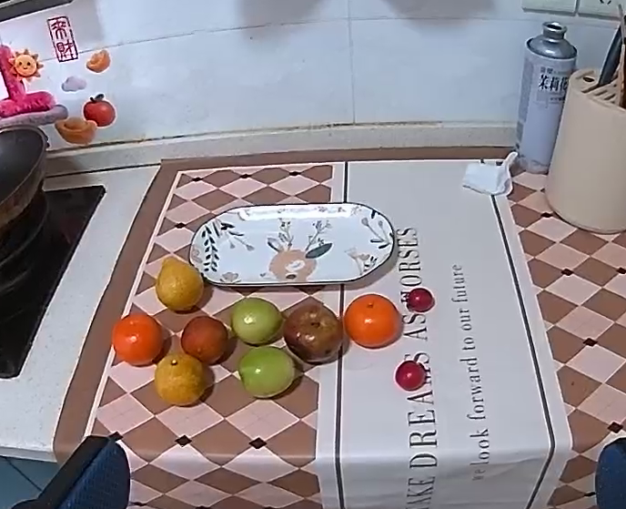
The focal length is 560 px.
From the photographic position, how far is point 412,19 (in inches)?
31.23

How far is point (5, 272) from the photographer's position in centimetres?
77.4

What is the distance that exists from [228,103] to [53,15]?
13.56 inches

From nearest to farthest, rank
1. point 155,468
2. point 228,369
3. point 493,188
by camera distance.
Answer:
point 155,468 → point 228,369 → point 493,188

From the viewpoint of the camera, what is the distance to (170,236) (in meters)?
0.832

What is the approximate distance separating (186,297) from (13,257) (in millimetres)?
299

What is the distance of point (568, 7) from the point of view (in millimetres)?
740

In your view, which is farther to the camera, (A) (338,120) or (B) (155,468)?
(A) (338,120)

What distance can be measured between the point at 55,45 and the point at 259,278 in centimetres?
54.4

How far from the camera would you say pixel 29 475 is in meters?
0.651

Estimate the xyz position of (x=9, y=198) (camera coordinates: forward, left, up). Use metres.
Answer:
(0.688, 0.417, 0.079)

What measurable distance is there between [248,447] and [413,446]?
0.172 m

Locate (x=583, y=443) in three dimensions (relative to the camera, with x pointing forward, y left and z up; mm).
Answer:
(518, -283, -199)

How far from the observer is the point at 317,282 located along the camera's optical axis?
70.5 cm

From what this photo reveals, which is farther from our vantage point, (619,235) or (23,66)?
(23,66)

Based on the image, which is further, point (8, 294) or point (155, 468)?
point (8, 294)

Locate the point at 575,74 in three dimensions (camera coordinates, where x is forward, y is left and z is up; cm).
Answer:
(70.0, -36.4, 25.9)

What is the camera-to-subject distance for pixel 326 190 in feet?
2.867

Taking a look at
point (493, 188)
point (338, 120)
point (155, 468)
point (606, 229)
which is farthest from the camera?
point (338, 120)

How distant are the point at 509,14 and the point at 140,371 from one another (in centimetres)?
72.9

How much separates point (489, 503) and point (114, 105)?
850mm

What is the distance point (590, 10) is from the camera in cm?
73.7

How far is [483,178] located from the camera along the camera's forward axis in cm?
84.6
